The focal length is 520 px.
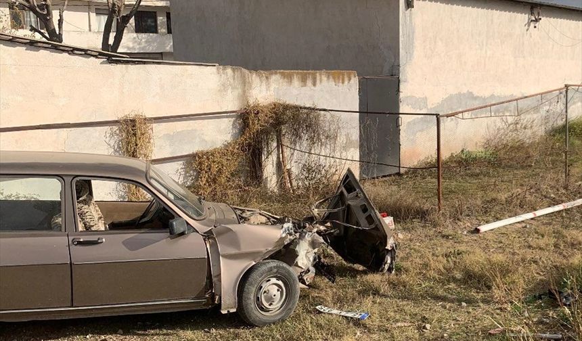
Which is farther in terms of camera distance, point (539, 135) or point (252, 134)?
point (539, 135)

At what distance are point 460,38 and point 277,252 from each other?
9825mm

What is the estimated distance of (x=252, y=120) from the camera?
9.09 meters

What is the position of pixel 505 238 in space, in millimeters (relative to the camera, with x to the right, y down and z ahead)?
(2946, 935, 7160)

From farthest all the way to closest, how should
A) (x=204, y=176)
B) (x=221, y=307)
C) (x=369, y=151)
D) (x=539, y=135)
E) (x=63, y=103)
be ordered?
1. (x=539, y=135)
2. (x=369, y=151)
3. (x=204, y=176)
4. (x=63, y=103)
5. (x=221, y=307)

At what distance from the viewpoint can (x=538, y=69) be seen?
15.2 metres

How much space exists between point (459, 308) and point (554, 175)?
20.6ft

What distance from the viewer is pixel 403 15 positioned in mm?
11336

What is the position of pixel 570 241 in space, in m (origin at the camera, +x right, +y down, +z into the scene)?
(3.69, 0.94, 6.89)

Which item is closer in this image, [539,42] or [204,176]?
[204,176]

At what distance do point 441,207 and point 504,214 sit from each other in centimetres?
107

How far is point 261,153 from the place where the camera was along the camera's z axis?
30.7 ft

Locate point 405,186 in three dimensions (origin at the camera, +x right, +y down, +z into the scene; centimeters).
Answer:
(233, 32, 1058)

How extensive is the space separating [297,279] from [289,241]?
345 mm

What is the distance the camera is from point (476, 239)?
7.15m

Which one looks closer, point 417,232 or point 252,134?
point 417,232

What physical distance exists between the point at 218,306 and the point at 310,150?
17.6 ft

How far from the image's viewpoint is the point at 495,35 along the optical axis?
1373 centimetres

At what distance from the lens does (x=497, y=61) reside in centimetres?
1387

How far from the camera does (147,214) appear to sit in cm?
493

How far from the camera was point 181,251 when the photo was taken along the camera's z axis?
4281 mm

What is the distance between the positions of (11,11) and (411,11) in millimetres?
18088

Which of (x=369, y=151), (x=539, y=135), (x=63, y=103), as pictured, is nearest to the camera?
(x=63, y=103)
